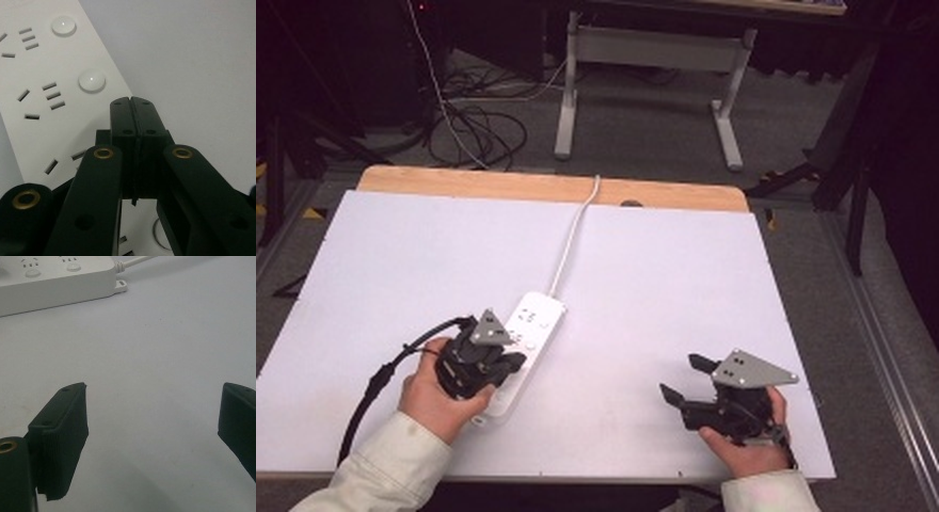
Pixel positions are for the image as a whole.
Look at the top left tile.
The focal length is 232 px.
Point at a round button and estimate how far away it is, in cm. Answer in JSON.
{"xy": [93, 81], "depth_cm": 12.7}
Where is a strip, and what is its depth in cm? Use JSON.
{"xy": [19, 70], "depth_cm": 13.0}
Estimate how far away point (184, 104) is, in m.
0.16
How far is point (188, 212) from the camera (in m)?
0.06
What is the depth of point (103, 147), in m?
0.08
